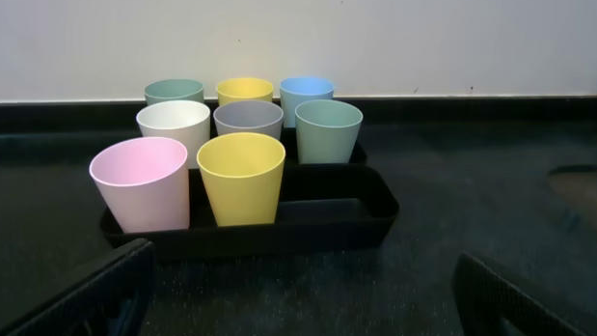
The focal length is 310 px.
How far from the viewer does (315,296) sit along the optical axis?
10.02 inches

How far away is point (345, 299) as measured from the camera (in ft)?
0.831

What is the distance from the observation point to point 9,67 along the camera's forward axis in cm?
40.8

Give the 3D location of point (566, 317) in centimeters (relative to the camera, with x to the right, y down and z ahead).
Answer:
(5.2, 2.9, 6.2)

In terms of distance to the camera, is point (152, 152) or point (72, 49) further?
point (72, 49)

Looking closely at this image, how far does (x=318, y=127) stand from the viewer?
32.0 centimetres

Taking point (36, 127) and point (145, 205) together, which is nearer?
point (145, 205)

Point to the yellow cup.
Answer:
[241,177]

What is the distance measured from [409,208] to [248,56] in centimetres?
28.9

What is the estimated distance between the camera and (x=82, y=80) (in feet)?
1.405

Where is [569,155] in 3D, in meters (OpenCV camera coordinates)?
(0.397, -0.018, 0.468)

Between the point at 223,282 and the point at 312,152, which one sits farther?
the point at 312,152

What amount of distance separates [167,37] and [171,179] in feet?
0.851

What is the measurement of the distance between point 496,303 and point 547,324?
1.5 centimetres

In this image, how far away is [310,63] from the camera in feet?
1.478

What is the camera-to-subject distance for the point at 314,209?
1.131 ft

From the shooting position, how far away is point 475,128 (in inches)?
20.78

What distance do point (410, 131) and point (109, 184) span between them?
0.426 metres
